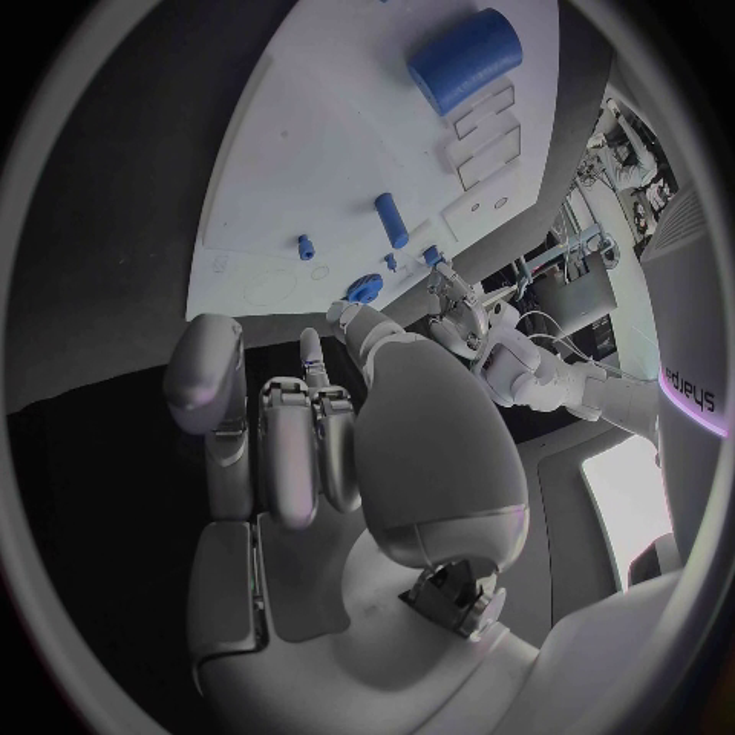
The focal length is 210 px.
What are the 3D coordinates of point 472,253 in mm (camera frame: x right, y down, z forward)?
(233, -193, 376)

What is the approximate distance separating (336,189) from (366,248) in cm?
10.8

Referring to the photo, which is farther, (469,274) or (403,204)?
(469,274)

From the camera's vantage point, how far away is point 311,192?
0.396 feet

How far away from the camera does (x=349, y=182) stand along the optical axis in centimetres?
12.7

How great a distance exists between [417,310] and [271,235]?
0.56m

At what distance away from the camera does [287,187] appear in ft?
0.36

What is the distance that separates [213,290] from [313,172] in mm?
137

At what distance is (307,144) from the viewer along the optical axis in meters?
0.09

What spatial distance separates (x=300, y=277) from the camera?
228mm

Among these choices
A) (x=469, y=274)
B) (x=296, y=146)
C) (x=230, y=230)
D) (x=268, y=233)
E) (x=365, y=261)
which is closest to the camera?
(x=296, y=146)

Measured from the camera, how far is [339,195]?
133mm

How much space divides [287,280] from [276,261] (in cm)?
3.8

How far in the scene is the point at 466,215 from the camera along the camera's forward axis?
0.739ft

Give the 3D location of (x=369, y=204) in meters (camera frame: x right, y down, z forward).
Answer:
(0.006, -0.111, 0.154)

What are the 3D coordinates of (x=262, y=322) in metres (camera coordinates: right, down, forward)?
(-0.151, -0.053, 0.286)

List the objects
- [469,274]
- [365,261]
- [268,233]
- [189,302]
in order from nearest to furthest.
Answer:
[268,233], [189,302], [365,261], [469,274]

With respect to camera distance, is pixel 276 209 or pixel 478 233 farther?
pixel 478 233

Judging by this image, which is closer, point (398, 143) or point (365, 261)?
point (398, 143)

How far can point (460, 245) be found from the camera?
31.3 cm

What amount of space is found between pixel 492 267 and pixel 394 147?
21.65 inches

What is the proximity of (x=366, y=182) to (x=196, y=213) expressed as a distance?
0.425 ft

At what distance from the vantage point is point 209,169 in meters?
0.09
